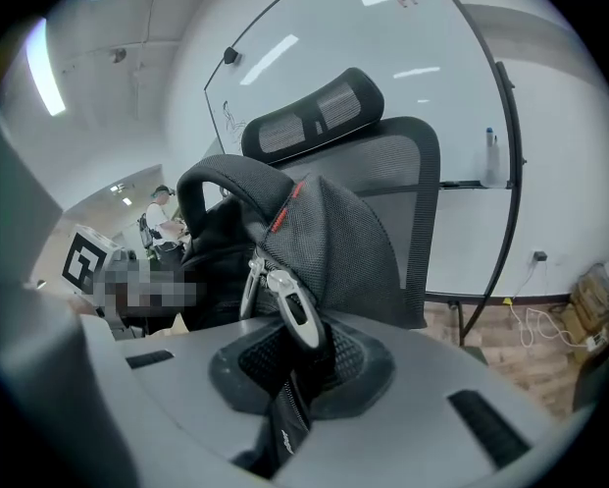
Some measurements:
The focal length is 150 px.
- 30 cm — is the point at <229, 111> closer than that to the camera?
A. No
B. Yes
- A
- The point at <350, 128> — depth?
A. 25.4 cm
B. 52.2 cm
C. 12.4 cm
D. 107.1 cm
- A
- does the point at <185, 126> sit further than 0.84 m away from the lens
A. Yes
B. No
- A
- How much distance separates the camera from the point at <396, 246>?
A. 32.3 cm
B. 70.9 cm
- A
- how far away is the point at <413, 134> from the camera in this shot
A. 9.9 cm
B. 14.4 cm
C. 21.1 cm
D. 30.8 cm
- C
